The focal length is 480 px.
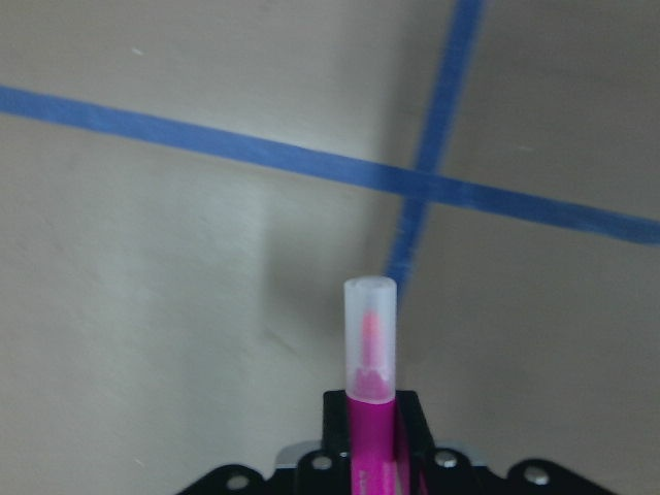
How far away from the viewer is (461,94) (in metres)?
0.168

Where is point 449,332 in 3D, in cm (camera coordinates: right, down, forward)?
(4.5, 3.2, 18.4)

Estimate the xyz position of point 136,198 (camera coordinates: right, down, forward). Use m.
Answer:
(-0.073, -0.019, 0.178)

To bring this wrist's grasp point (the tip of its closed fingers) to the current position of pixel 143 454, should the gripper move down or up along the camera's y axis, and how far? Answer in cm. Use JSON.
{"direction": "down", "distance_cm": 2.8}

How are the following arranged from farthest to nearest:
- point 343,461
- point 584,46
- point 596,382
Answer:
point 596,382 > point 584,46 > point 343,461

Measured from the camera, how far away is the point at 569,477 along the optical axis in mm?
104

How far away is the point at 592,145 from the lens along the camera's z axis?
0.557 ft

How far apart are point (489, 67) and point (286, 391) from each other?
143 millimetres

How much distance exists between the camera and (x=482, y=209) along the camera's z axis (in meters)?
0.174

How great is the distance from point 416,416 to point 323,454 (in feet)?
0.098

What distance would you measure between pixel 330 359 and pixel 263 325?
0.097 feet

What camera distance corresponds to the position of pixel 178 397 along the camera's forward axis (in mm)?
194

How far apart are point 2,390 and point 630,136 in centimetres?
25.9

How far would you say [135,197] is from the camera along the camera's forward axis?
17.7cm

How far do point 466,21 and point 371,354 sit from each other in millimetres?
116

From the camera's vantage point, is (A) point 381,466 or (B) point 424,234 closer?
(A) point 381,466

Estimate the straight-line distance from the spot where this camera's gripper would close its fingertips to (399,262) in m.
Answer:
0.057

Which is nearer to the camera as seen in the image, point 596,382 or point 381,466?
point 381,466

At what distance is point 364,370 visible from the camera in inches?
5.33

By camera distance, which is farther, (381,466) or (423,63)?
(423,63)

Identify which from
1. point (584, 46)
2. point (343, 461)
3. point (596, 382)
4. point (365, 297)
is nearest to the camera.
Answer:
point (343, 461)

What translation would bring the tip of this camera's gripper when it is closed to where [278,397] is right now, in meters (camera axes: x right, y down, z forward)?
(-0.034, 0.002, 0.032)

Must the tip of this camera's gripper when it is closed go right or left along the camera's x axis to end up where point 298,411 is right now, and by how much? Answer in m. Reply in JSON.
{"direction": "left", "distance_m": 0.026}

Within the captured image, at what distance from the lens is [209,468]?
20.0 centimetres

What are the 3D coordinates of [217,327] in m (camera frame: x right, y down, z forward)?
(-0.045, 0.031, 0.187)

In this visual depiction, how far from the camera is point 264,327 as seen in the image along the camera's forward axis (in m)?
0.187
